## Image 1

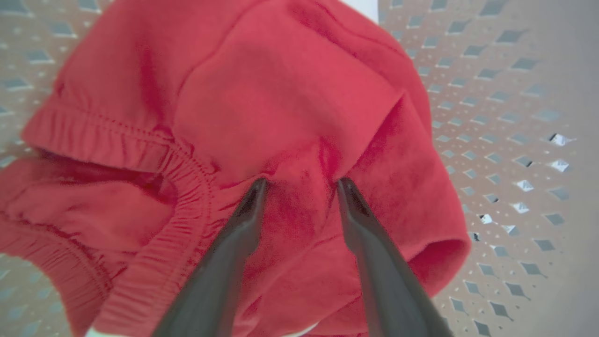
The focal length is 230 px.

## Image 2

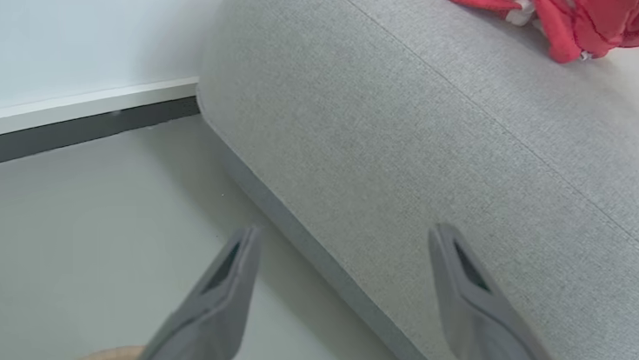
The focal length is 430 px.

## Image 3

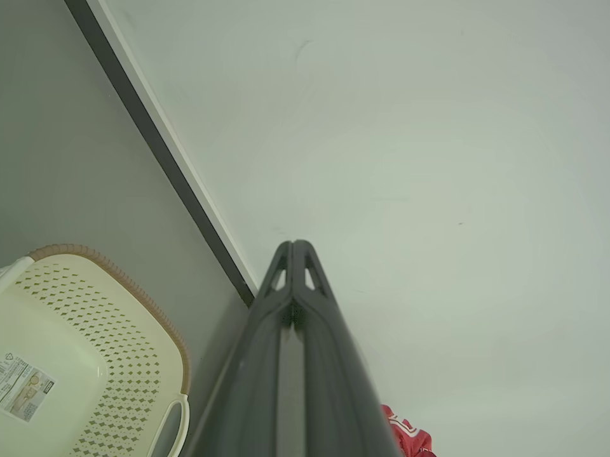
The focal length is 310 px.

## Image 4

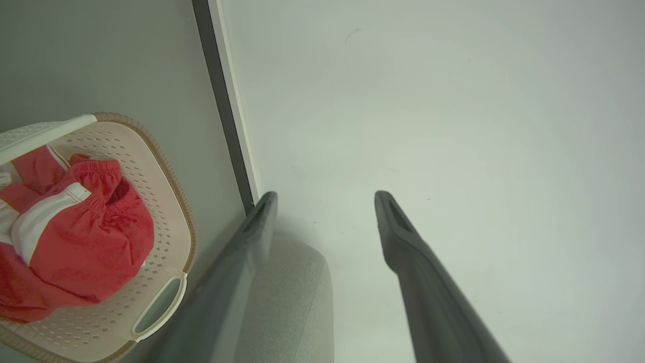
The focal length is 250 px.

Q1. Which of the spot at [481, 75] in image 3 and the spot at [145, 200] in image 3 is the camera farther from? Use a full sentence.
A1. Between the spot at [481, 75] in image 3 and the spot at [145, 200] in image 3, the object deeper in the scene is the spot at [145, 200] in image 3.

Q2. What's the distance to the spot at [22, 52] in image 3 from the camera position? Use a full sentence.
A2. The distance between the lens and the spot at [22, 52] in image 3 is 392 mm.

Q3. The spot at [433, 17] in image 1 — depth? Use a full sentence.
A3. Measured from the camera, the spot at [433, 17] in image 1 is 162 mm away.

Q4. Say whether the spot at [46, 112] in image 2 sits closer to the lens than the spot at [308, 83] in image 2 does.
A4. no

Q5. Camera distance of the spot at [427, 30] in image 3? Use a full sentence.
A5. Along the camera's viewing axis, the spot at [427, 30] in image 3 is 443 mm out.

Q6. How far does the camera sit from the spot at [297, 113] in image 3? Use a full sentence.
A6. In camera coordinates, the spot at [297, 113] in image 3 has a depth of 557 mm.

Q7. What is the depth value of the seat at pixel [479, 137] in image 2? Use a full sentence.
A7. The depth of the seat at pixel [479, 137] in image 2 is 340 mm.

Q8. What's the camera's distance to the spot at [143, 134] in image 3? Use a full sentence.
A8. From where the picture was taken, the spot at [143, 134] in image 3 is about 608 mm away.

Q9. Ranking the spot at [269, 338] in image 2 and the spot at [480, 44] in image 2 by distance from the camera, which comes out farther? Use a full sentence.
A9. Given the spot at [269, 338] in image 2 and the spot at [480, 44] in image 2, the farther one from the lens is the spot at [269, 338] in image 2.

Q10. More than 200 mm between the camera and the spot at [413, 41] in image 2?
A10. yes

